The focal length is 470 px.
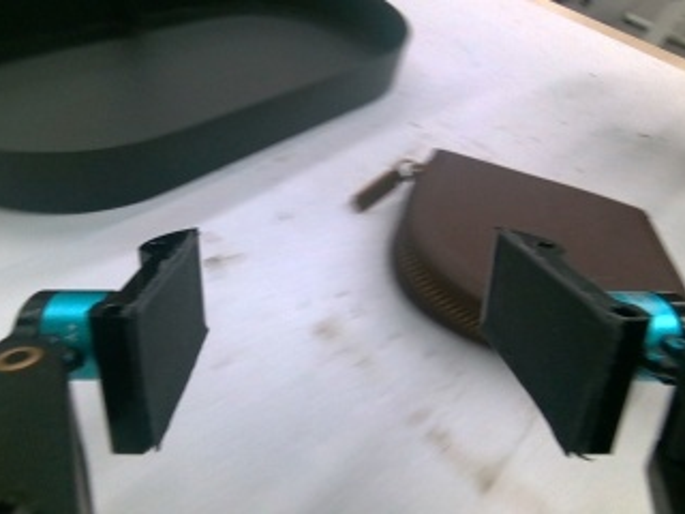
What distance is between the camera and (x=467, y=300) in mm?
167

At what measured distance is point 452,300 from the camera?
6.72 inches

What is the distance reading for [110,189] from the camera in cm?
17.7

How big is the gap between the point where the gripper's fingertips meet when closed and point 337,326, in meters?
0.061

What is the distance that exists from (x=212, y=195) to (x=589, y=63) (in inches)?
14.70

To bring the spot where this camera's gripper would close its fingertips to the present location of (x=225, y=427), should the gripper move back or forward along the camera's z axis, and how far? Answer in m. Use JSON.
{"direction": "forward", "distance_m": 0.024}

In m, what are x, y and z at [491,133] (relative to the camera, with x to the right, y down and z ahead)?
(0.092, -0.076, 0.296)

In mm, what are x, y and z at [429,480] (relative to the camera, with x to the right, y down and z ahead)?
(26, 68, 143)

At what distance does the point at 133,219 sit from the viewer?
18.4 centimetres

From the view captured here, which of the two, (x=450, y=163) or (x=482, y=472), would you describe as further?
(x=450, y=163)

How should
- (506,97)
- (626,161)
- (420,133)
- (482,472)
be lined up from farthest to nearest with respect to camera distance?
(506,97), (626,161), (420,133), (482,472)

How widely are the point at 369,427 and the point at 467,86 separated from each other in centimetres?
26.7

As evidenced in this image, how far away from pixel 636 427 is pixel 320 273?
0.127 metres

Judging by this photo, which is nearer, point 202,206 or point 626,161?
point 202,206

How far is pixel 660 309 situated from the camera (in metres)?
0.077

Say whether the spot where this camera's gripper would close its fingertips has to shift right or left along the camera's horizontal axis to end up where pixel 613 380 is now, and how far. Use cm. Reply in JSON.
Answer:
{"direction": "right", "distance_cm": 3.9}

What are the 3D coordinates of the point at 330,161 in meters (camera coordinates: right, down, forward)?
(-0.007, -0.049, 0.240)

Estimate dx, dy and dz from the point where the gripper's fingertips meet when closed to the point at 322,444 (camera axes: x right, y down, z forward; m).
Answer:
(-0.006, 0.050, 0.028)

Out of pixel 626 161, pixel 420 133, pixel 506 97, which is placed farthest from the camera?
pixel 506 97

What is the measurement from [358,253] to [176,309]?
119mm

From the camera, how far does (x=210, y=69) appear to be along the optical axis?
276mm

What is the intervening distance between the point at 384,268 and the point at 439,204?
0.113 ft

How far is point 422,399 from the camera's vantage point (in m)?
0.161

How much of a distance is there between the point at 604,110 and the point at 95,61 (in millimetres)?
348

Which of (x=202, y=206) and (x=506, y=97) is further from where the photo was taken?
(x=506, y=97)

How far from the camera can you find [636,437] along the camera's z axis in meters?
0.171

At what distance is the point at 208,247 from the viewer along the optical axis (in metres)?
0.183
